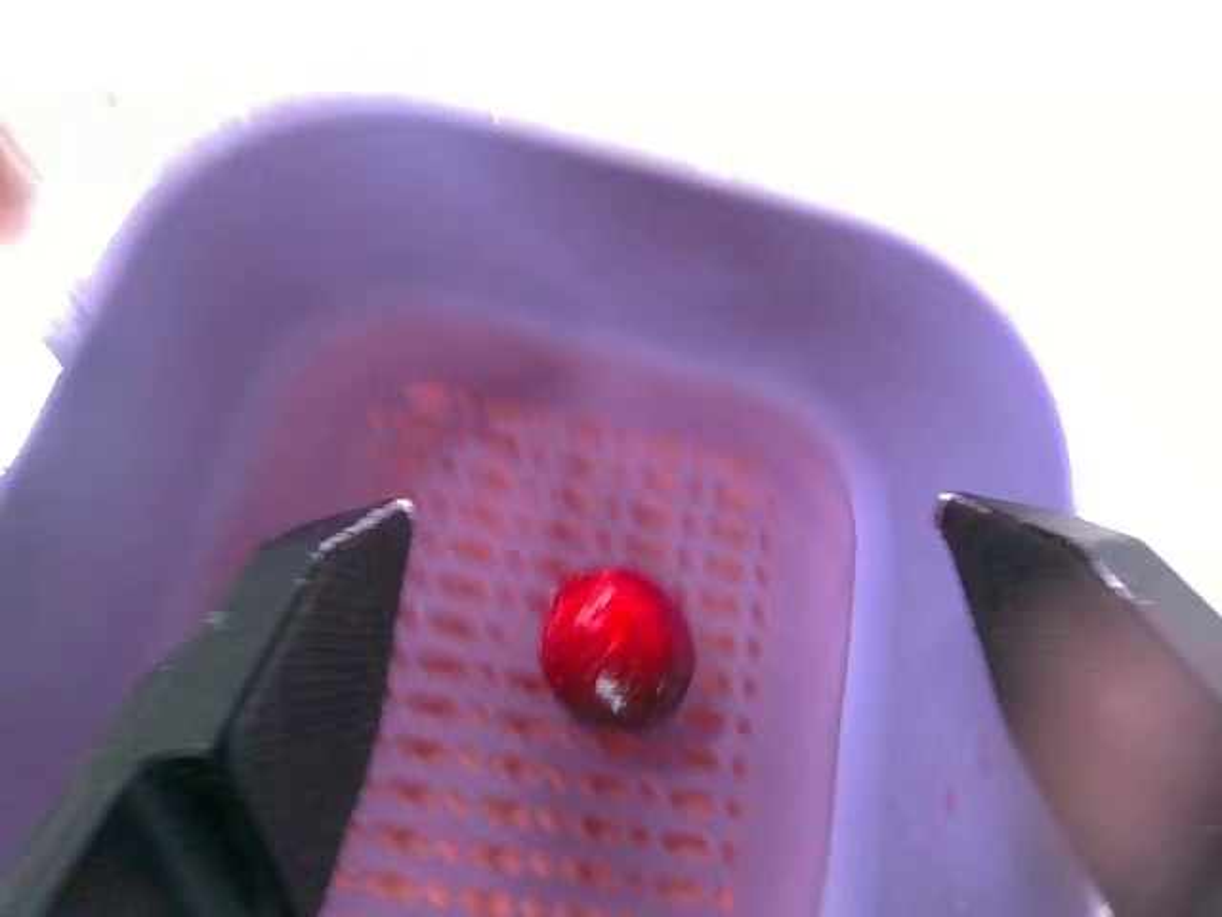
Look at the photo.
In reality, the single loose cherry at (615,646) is 32mm wide.
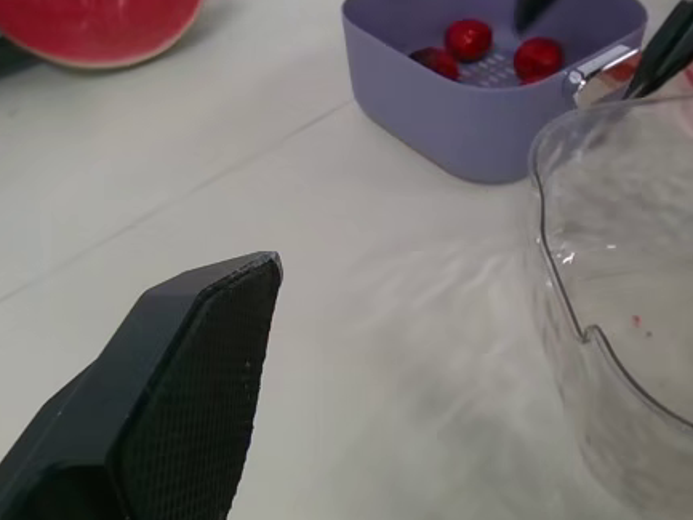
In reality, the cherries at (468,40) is 32mm wide.
